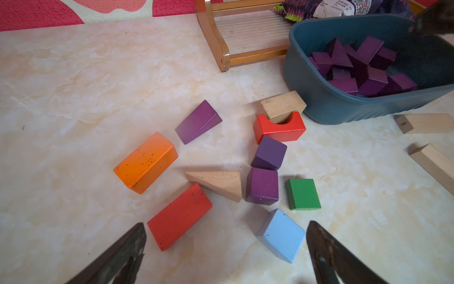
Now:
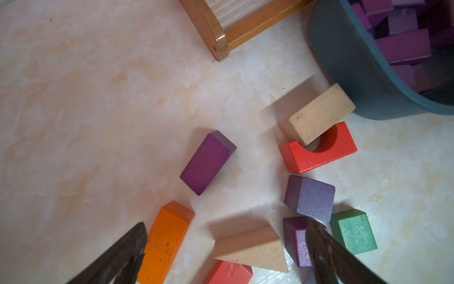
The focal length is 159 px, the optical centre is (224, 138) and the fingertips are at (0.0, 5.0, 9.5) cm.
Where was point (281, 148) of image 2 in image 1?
[254, 127]
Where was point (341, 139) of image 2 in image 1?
[295, 120]
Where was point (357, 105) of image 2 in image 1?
[309, 108]
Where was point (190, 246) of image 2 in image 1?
[165, 180]
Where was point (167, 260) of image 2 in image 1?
[147, 165]
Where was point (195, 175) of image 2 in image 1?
[186, 127]
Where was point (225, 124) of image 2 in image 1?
[218, 106]
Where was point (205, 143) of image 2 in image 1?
[201, 105]
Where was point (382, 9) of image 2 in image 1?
[325, 62]
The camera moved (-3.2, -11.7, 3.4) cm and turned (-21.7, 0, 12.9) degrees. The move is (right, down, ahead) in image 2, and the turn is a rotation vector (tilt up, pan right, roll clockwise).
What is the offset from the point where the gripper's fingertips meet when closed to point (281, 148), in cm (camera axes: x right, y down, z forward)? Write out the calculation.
Same point in image 1: (254, 127)
Lens distortion: small
With the camera's turn undone = (254, 127) rotated by (21.7, 0, -12.9) degrees = (247, 55)
Disparity in y = 55 - 148 = -93 px
Pixels from centre = 55 - 138 = -83 px
Depth = (focal length · move down - pixels from centre · move ahead) / disparity = (159 · (-11.7) - (-83) · 3.4) / (-93) = (-1860.3 - (-282.2)) / (-93) = -1578.1 / (-93) = 17.0 cm
Right of the camera = (x - centre x) · depth / focal length = (281 - 224) · 17.0 / 159 = 6.1 cm
Down from the camera = (y - centre y) · depth / focal length = (148 - 138) · 17.0 / 159 = 1.1 cm
From the fingertips = (right, down, depth) - fingertips = (6.1, 1.1, 17.0) - (0.0, 5.0, 9.5) = (6.1, -3.9, 7.5) cm
Between the fingers? no
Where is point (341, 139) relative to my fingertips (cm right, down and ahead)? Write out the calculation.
Same point in image 1: (295, 120)
Lens distortion: small
With the camera's turn undone = (295, 120) rotated by (21.7, 0, -12.9) degrees = (291, 34)
Disparity in y = 34 - 139 = -105 px
Pixels from centre = 34 - 138 = -104 px
Depth = (focal length · move down - pixels from centre · move ahead) / disparity = (159 · (-11.7) - (-104) · 3.4) / (-105) = (-1860.3 - (-353.6)) / (-105) = -1506.7 / (-105) = 14.3 cm
Right of the camera = (x - centre x) · depth / focal length = (341 - 224) · 14.3 / 159 = 10.5 cm
Down from the camera = (y - centre y) · depth / focal length = (139 - 138) · 14.3 / 159 = 0.1 cm
From the fingertips = (right, down, depth) - fingertips = (10.5, 0.1, 14.3) - (0.0, 5.0, 9.5) = (10.5, -4.9, 4.8) cm
Between the fingers? no
